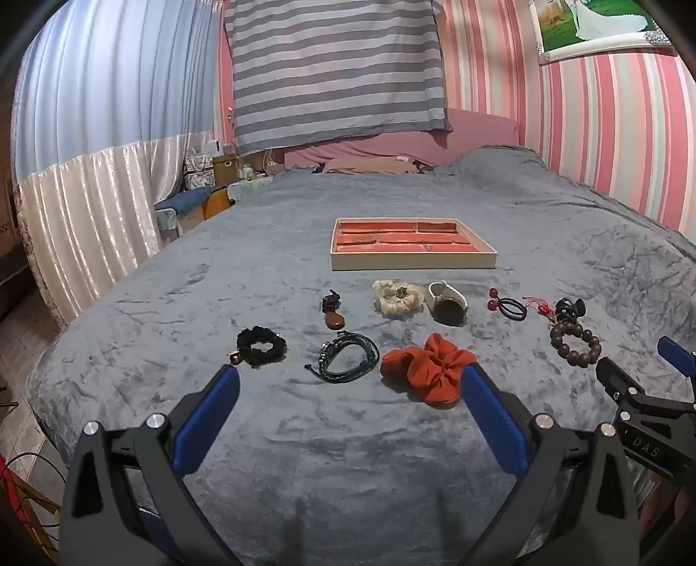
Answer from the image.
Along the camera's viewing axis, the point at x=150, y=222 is 134.1 cm out.
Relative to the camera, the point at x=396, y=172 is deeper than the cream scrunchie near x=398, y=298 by 130.4 cm.
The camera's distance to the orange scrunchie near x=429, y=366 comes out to 24.1 cm.
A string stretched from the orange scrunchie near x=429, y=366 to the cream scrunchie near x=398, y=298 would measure 16.2 cm.
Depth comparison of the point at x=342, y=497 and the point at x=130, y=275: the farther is the point at x=130, y=275.
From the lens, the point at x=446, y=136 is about 180.1 cm away.
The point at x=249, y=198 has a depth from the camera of 117.6 cm.
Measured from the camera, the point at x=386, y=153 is 191.4 cm away.
